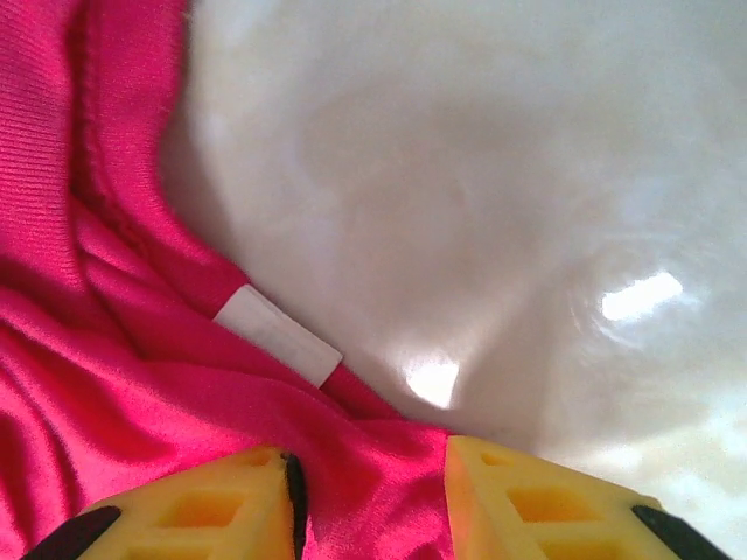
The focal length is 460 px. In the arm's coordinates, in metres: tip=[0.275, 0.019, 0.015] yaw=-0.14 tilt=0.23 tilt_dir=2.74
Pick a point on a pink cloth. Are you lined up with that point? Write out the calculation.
Pink cloth: at (125, 390)
Where the gripper would land: (376, 458)
Offset right in the image ≈ -0.047 m
Offset up in the image ≈ 0.017 m
Image right, in the arm's axes = (cos(yaw), sin(yaw)) = (cos(-0.14), sin(-0.14)) = (0.990, -0.140)
Image up, in the arm's axes = (-sin(yaw), cos(yaw)) = (0.140, 0.990)
Move = offset right * image right + offset up * image up = -0.047 * (0.990, -0.140) + 0.017 * (0.140, 0.990) = (-0.044, 0.023) m
Goal = tip + move = (0.275, 0.019) + (-0.044, 0.023) = (0.231, 0.042) m
Length of the move = sqrt((-0.044)^2 + 0.023^2) = 0.050 m
Lined up (within 0.02 m)? 0.050 >= 0.02, so no
